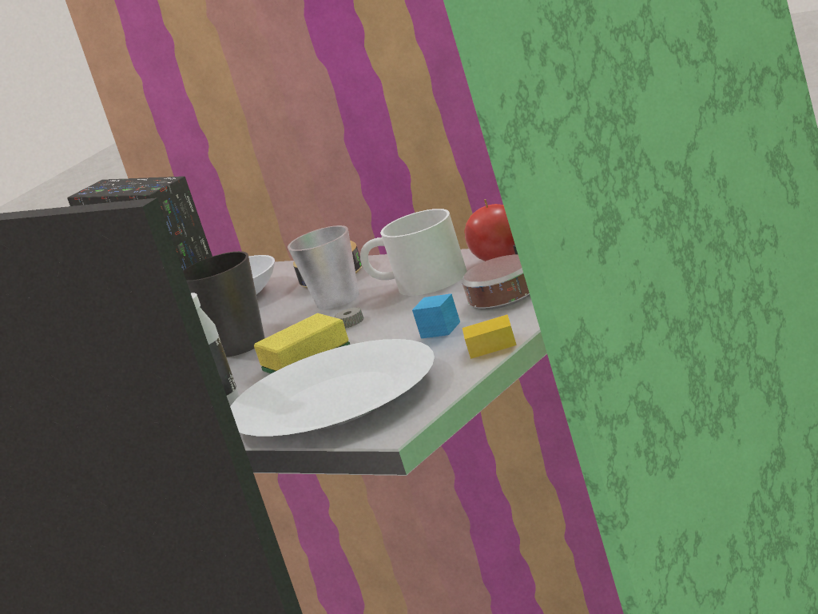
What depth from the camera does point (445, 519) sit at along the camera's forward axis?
127.84 inches

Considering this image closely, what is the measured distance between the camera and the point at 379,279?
2.545 metres

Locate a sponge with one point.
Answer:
(301, 341)

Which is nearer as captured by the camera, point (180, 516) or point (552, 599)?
point (180, 516)

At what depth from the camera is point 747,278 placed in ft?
7.028

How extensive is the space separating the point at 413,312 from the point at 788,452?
445mm

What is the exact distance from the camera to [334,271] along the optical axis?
253.0 centimetres

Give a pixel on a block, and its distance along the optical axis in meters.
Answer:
[489, 336], 2.236 meters

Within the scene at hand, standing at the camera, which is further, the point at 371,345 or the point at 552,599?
the point at 552,599

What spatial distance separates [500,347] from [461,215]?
747 mm

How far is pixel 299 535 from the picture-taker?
3.457 metres

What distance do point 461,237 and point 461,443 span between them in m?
0.351

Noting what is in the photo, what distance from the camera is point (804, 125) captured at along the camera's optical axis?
7.396 ft

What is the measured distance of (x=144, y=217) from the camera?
5.867ft

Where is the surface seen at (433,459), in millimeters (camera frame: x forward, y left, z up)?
(3206, -38, -234)

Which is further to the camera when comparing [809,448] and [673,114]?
[809,448]

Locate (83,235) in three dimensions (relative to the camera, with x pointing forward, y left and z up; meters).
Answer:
(1.842, 0.288, 0.063)

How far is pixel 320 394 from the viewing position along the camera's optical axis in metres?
2.265

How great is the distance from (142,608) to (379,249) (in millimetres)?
1142
